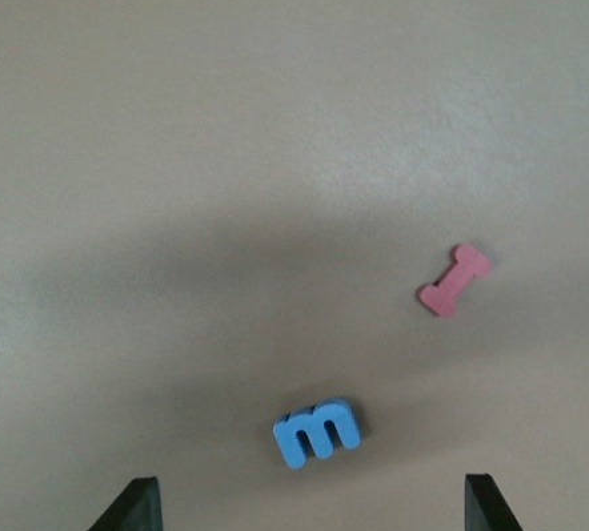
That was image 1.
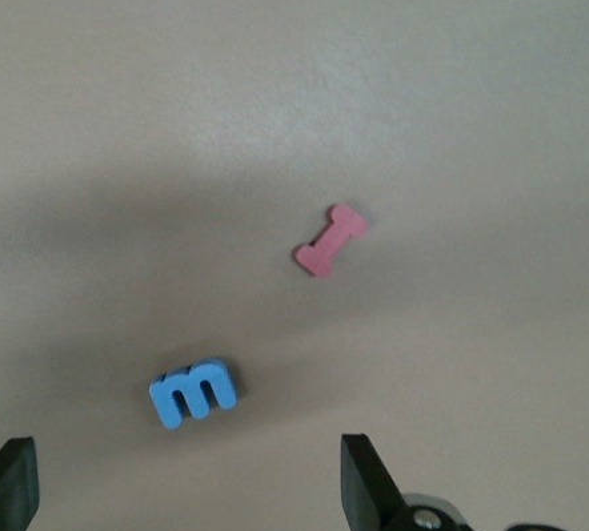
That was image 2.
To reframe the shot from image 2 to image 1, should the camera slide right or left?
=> left
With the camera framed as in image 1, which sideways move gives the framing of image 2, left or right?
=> right
